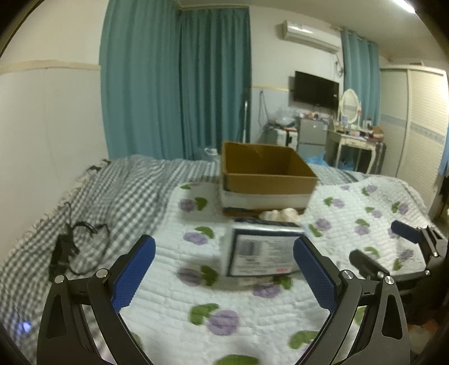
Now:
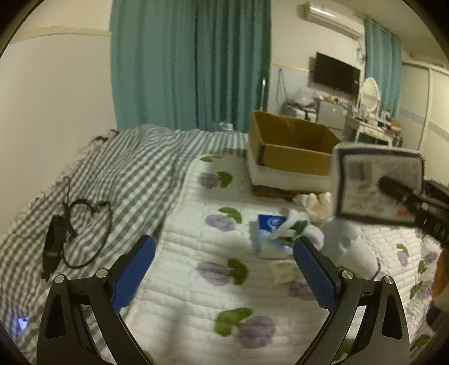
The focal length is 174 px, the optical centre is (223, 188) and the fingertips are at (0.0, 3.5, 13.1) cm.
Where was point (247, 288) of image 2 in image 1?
[216, 288]
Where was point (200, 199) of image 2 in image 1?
[180, 220]
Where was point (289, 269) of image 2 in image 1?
[251, 274]
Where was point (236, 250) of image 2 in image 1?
[208, 258]
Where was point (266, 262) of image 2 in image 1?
[232, 268]
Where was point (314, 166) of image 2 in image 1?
[277, 187]
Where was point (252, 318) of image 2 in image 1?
[220, 311]
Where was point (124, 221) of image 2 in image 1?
[119, 238]
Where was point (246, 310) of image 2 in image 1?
[214, 305]
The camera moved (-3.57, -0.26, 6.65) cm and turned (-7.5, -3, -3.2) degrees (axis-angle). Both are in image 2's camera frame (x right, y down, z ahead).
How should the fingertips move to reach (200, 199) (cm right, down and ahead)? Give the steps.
In image 1: (180, 220)
Lens distortion: too large to triangulate
Estimated depth ≈ 31.5 cm
Right of the camera = (x - centre x) * depth / focal length = (200 - 223) * 31.5 / 174 = -4.2 cm
Down from the camera = (y - centre y) * depth / focal length = (199 - 188) * 31.5 / 174 = 2.0 cm
From the fingertips = (right, down, depth) - fingertips = (-4.2, 2.0, 31.5) - (0.0, 3.5, 13.1) = (-4.2, -1.5, 18.4) cm
Would closing now pinch that exact spot? no
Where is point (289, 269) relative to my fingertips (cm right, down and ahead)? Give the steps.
In image 1: (251, 274)
Lens distortion: too large to triangulate
Estimated depth ≈ 20.7 cm
Right of the camera ≈ 9.1 cm
Down from the camera ≈ 11.1 cm
From the fingertips = (right, down, depth) - fingertips = (9.1, 11.1, 20.7) - (0.0, 3.5, 13.1) = (9.1, 7.6, 7.6) cm
Would closing now pinch that exact spot? no
